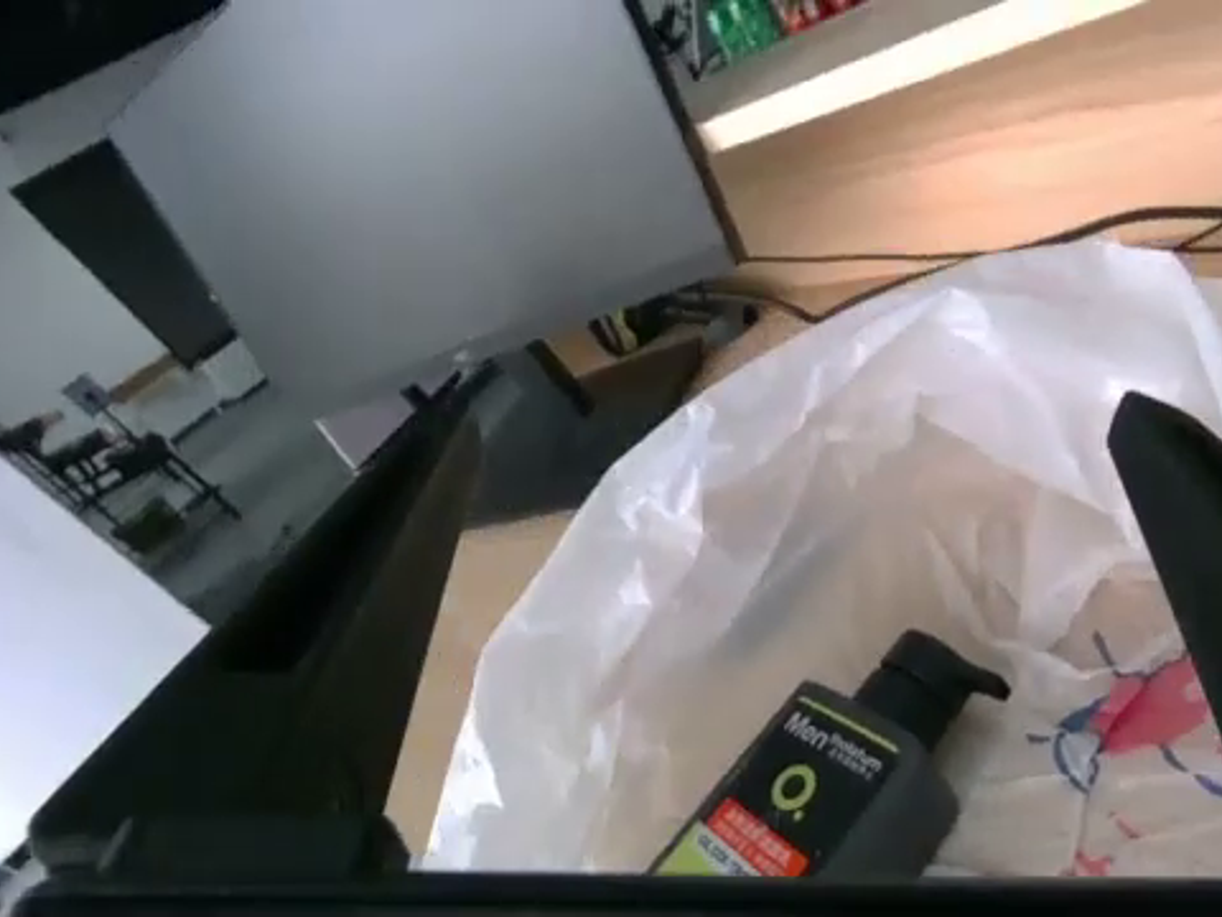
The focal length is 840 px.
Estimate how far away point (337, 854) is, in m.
0.060
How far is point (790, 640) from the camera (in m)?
0.316
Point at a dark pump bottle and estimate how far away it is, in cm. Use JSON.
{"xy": [831, 803], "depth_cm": 26.3}
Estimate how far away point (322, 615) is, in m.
0.082
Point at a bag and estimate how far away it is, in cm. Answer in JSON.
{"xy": [871, 495], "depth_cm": 28.6}
